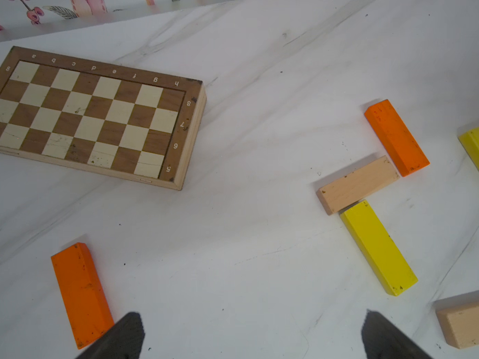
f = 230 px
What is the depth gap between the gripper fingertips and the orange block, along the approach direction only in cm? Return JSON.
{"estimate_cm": 9.7}
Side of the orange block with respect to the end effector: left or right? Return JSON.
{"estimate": "left"}
